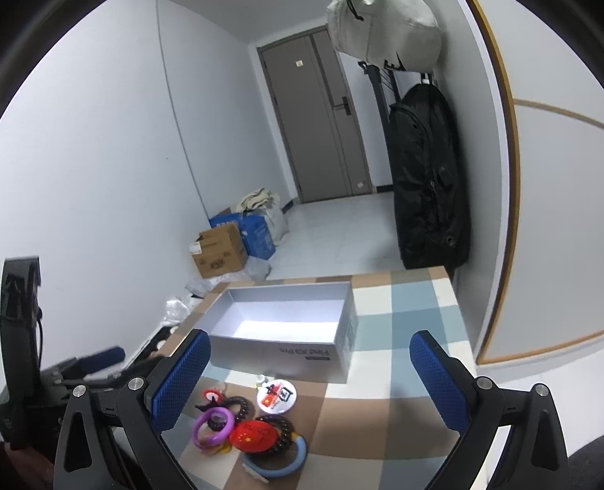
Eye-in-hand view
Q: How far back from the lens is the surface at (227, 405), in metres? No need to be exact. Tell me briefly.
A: Looking through the camera, the surface at (227, 405) is about 0.20 m away.
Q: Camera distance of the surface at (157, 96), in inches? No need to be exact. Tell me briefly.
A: The range from the camera to the surface at (157, 96) is 40 in.
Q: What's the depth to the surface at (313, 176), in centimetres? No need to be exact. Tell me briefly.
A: The surface at (313, 176) is at a depth of 254 cm.
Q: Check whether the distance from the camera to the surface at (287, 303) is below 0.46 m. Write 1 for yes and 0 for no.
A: 1
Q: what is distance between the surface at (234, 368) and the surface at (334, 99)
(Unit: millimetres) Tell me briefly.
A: As the crow flies, the surface at (234, 368) to the surface at (334, 99) is 2487 mm.
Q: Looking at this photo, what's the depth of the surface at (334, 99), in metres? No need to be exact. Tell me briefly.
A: The estimated depth of the surface at (334, 99) from the camera is 2.08 m.
